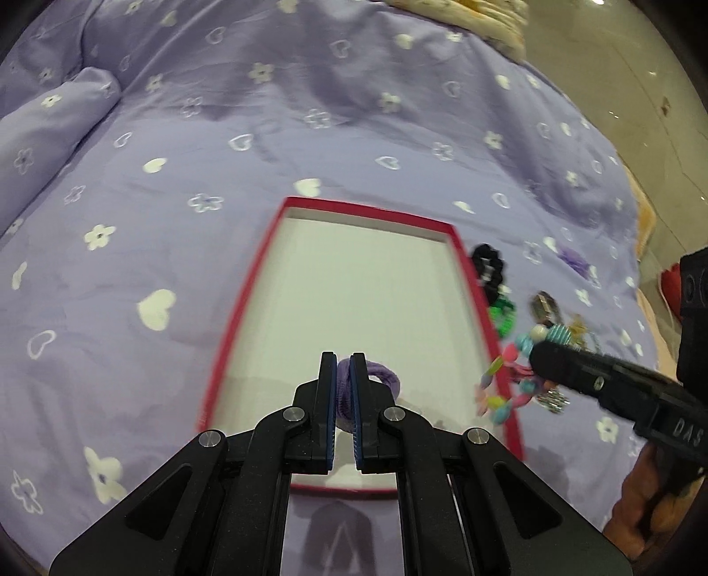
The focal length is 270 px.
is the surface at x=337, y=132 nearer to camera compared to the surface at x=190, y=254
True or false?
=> False
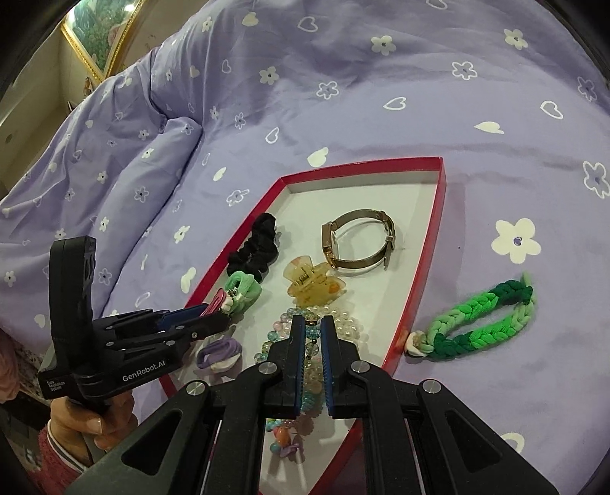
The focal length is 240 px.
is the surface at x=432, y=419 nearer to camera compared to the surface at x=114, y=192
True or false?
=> True
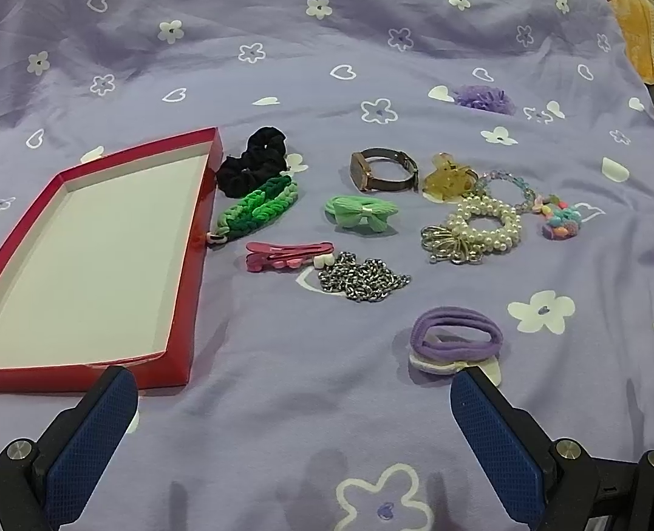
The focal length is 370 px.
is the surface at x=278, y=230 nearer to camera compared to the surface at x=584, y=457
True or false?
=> False
